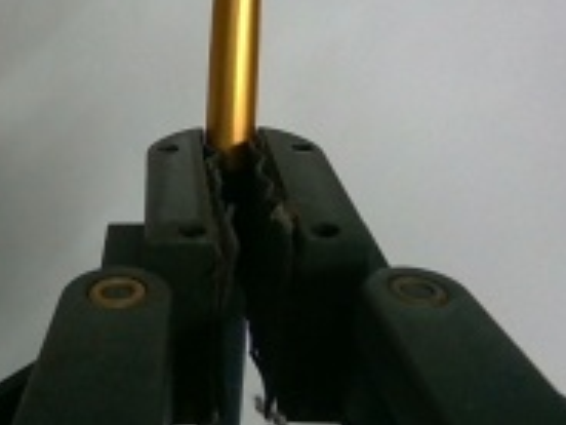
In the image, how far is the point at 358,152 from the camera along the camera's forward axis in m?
0.185

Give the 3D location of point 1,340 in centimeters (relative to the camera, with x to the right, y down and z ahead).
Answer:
(-6.7, 3.1, 15.3)

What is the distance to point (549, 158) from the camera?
0.669ft

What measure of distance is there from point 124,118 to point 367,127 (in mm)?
66

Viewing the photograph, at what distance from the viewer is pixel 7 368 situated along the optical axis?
153 millimetres

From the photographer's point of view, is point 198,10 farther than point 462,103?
No

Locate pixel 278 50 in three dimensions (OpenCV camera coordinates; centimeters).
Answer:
(-0.2, -4.3, 17.9)

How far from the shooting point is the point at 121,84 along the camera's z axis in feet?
0.542

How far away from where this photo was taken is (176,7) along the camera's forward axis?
17.1cm

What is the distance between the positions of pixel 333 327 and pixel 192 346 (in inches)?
0.60

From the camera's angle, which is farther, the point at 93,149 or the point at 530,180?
the point at 530,180

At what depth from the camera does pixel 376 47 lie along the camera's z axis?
0.619 ft

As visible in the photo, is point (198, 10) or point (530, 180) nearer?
point (198, 10)

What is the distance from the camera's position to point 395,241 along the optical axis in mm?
187

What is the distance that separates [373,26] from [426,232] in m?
0.058

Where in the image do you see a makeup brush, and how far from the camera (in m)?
(232, 13), 0.095 m

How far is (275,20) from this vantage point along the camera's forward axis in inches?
7.06
